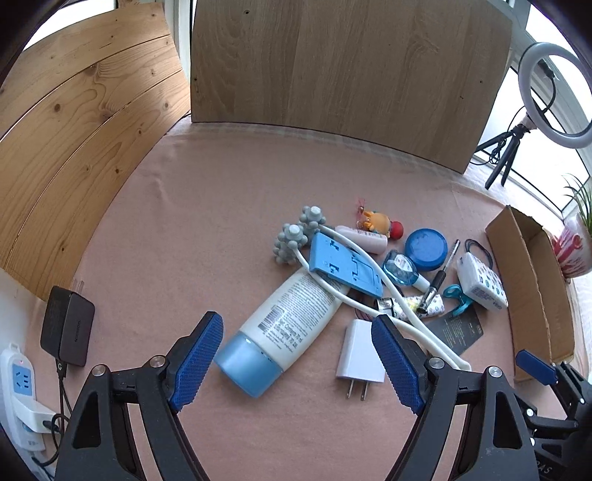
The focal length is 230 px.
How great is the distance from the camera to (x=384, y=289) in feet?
0.687

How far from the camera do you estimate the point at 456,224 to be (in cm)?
27.8

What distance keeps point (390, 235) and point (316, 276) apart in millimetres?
115

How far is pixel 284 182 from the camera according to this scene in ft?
0.876

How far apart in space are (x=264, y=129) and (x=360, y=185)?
18.6cm

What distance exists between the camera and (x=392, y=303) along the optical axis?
18.9 cm

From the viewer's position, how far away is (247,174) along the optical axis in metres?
0.268

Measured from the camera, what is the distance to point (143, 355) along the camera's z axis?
0.478 feet

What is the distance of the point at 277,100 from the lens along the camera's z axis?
31.1 cm

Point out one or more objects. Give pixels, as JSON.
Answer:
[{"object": "black adapter", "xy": [66, 329]}, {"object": "knotty pine plank panel", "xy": [81, 121]}]

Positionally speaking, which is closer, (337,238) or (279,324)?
(279,324)

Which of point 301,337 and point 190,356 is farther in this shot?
point 301,337

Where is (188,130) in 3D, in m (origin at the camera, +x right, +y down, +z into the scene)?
(-0.187, -0.210, 0.320)

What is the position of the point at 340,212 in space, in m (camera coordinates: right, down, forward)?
(0.049, -0.046, 0.253)

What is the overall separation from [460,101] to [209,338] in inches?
19.16

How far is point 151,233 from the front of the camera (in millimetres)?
207

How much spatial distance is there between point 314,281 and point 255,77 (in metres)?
0.328
